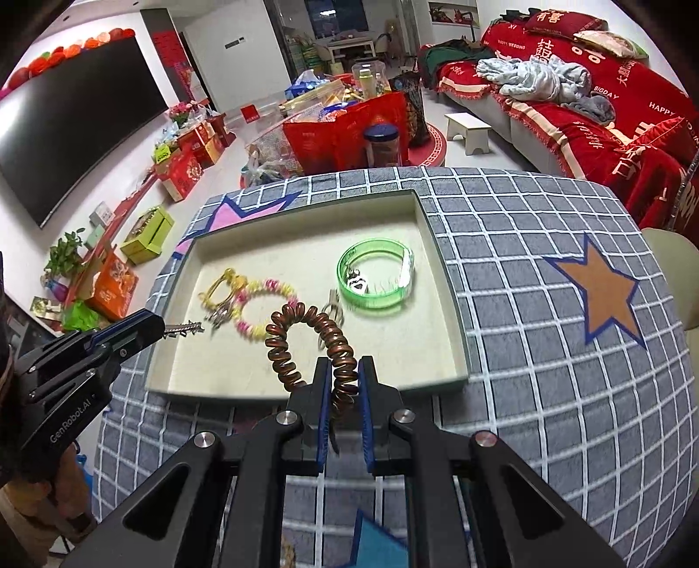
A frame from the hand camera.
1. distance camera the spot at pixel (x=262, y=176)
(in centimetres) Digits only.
73.6
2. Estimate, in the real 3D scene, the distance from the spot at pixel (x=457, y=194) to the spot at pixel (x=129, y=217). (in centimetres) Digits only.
204.2
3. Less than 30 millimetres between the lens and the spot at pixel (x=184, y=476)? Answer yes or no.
No.
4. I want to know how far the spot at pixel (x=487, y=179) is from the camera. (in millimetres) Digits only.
317
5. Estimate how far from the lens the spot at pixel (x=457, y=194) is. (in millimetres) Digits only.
316
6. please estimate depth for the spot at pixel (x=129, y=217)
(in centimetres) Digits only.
140.4
